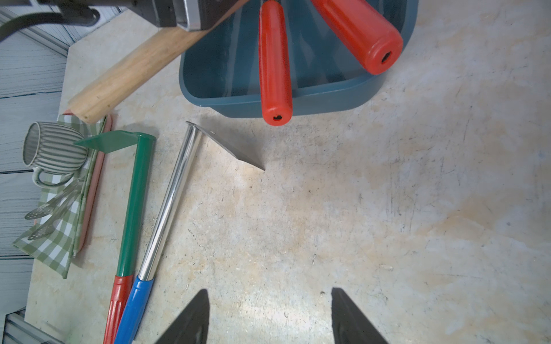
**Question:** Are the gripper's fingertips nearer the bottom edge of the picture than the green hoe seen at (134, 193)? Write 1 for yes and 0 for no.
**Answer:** 1

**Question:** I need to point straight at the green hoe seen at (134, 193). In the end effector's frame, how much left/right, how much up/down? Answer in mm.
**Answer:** left by 238 mm / down by 77 mm

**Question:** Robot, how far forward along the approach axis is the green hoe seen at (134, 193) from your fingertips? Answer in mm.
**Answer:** 224 mm

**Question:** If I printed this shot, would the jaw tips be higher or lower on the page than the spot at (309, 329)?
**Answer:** higher

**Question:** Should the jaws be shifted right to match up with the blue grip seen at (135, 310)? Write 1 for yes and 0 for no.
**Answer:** 0

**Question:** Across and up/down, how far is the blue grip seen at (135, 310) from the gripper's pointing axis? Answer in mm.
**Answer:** left by 211 mm / down by 209 mm

